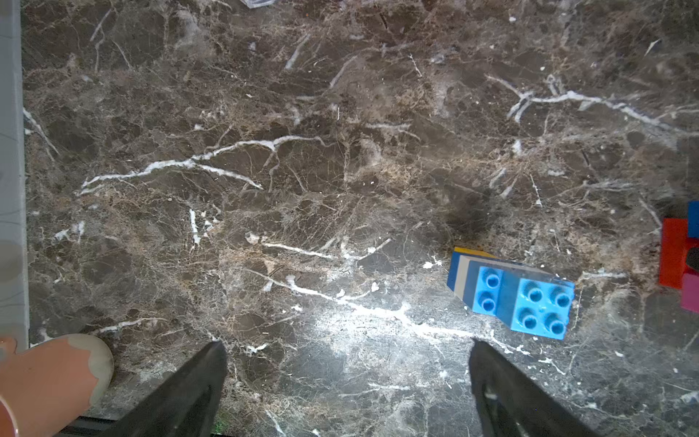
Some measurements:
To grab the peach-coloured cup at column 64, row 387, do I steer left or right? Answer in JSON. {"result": "left"}
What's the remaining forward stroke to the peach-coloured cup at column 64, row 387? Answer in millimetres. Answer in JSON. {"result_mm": 90}
